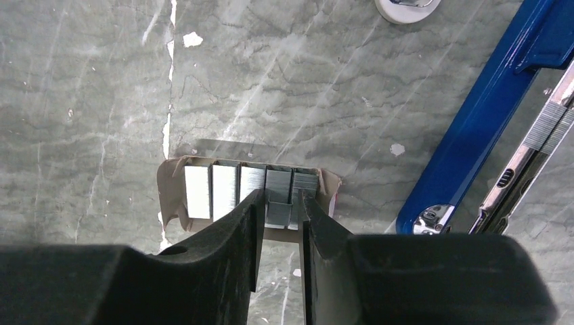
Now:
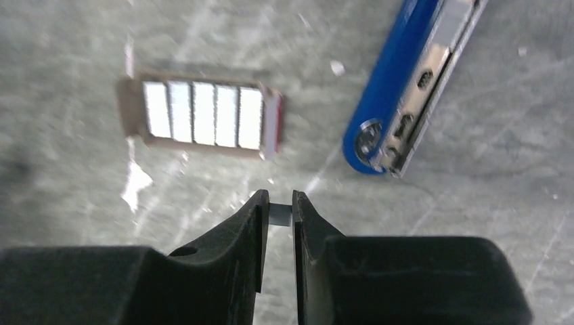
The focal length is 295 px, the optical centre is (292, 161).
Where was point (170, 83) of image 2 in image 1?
[214, 165]
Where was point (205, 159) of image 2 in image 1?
hidden
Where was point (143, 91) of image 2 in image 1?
[183, 172]
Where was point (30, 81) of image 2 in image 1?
[49, 159]
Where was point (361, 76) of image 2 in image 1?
[421, 157]
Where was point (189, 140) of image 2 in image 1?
hidden
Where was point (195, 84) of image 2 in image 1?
[242, 166]
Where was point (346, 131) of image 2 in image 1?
[401, 208]
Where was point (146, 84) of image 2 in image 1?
[184, 167]
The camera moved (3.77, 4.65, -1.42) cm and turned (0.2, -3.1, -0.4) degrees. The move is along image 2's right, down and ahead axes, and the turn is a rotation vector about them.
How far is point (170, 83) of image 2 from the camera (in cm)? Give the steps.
In image 1: (214, 165)
Lens distortion: small
With the camera's turn undone = (214, 165) rotated by (-0.2, 3.1, 0.4) degrees = (231, 165)
Parallax in y = 165 − 83 = 82 px
Pixels from centre = 165 − 161 = 4 px
Depth = (focal length × move down − pixels from centre × move ahead) / parallax = (295 × 4.65 − 4 × (-1.42)) / 82 = (1371.75 − (-5.68)) / 82 = 1377.43 / 82 = 16.8 cm
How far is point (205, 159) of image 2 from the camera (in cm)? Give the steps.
In image 1: hidden, so can't triangulate
Depth by eye ≈ 18.8 cm
